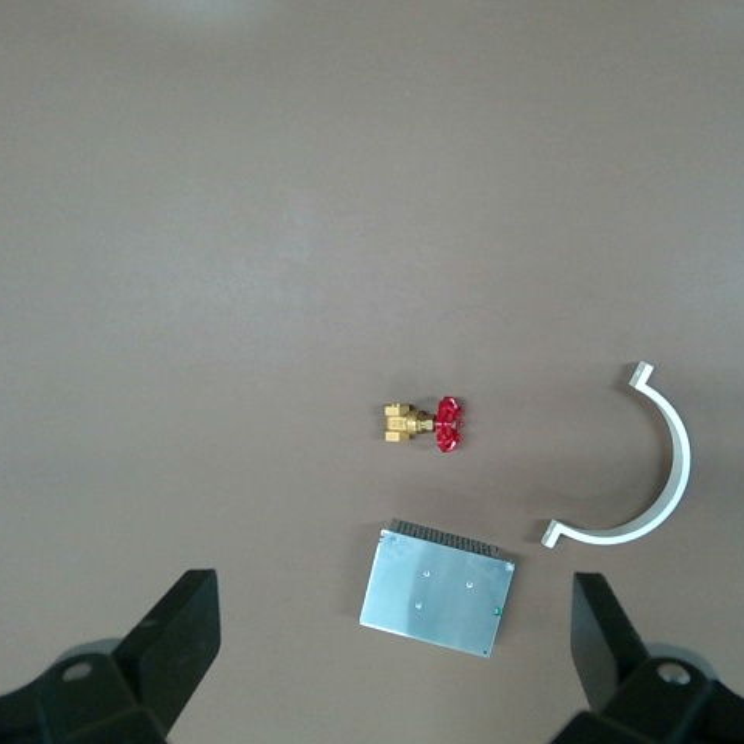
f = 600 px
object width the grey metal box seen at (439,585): 12.9 cm
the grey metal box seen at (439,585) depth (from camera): 56.6 cm
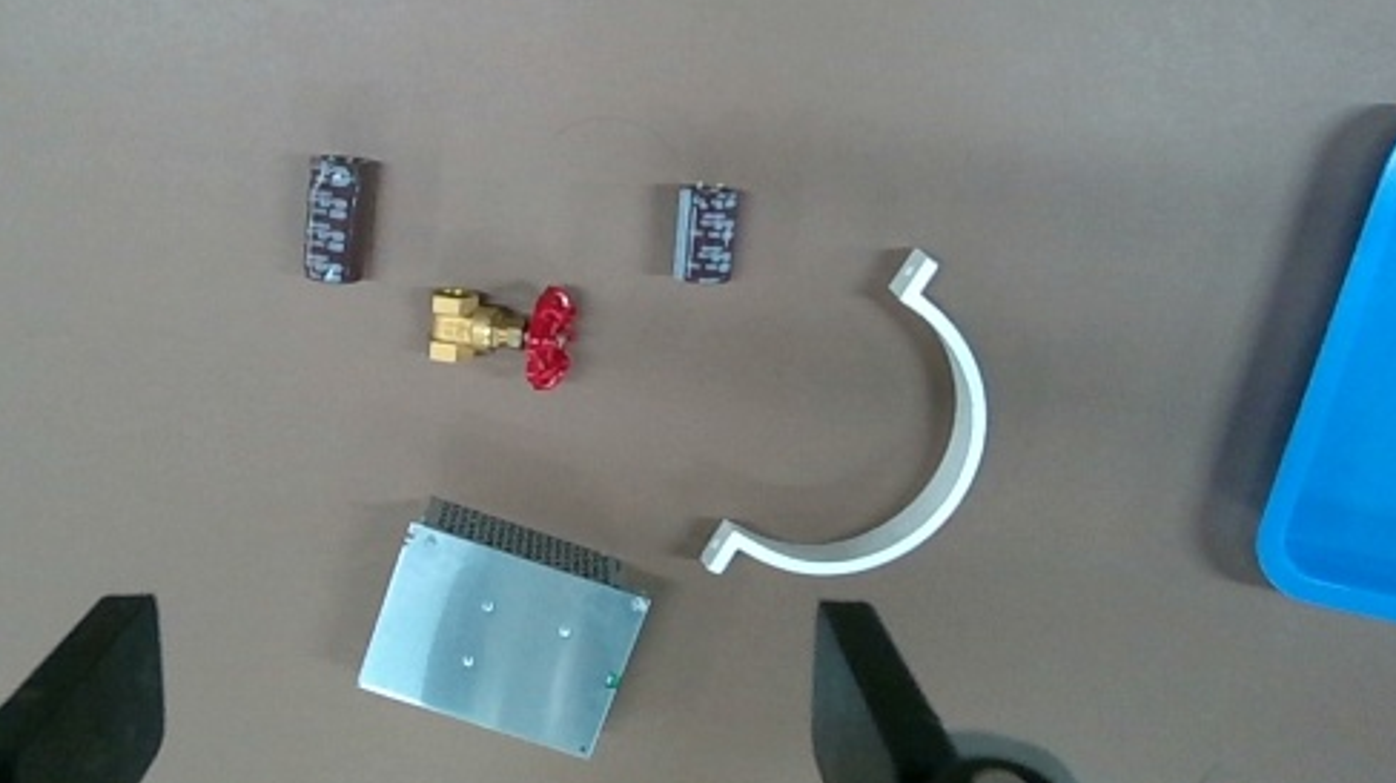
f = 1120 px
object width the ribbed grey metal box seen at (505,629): 12.9 cm
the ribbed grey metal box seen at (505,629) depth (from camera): 57.2 cm
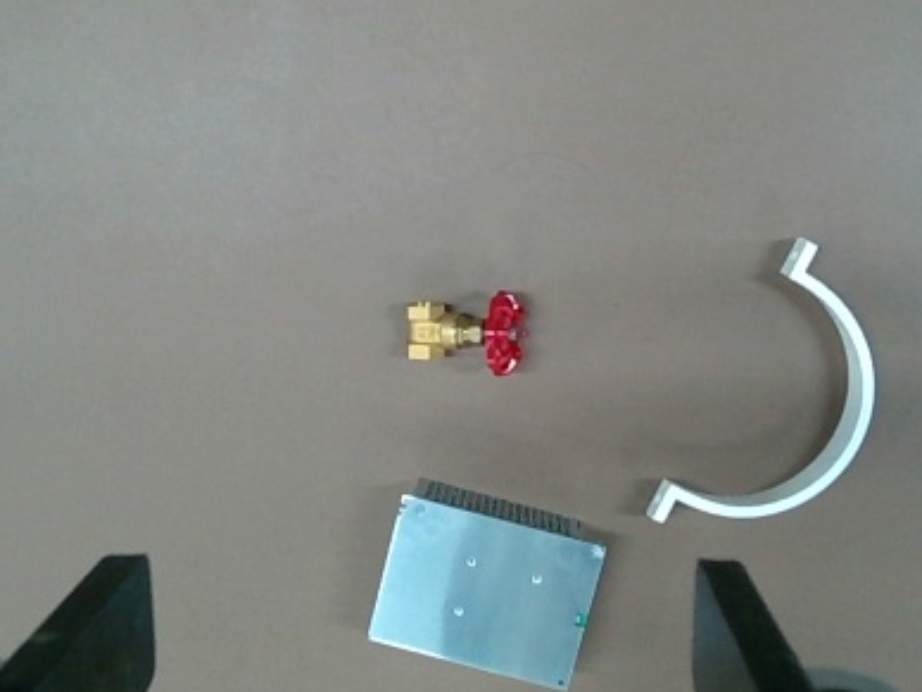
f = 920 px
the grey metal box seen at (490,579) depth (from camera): 56.8 cm
